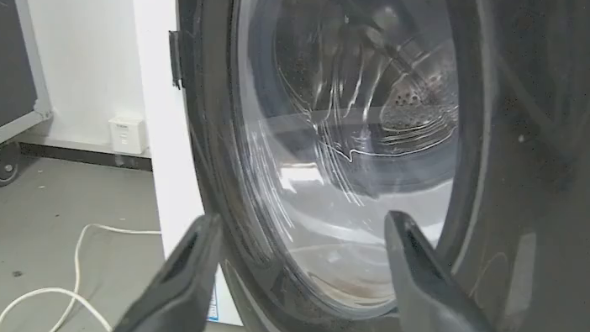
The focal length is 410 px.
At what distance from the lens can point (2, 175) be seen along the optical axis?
3.792 feet

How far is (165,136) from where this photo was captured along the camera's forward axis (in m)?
0.547

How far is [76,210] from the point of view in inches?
41.47

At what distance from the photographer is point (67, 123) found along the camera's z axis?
1.246 meters

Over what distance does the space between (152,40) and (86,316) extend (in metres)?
0.524

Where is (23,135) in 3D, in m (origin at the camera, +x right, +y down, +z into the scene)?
(-0.827, -0.090, 1.278)

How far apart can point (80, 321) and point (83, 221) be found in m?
0.349

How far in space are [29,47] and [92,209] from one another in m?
0.477

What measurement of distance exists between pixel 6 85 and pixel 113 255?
0.559 metres

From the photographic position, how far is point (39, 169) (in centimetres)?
125.8

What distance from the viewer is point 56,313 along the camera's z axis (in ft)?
2.424

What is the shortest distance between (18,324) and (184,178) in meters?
0.453

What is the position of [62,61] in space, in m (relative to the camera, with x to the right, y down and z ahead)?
(-0.637, -0.283, 1.166)

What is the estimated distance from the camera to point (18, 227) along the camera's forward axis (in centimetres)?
98.3

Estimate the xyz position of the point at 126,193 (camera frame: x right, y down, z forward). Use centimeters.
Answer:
(-46.0, 7.9, 113.4)

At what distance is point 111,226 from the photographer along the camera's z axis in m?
0.991

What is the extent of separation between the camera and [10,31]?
1078 millimetres
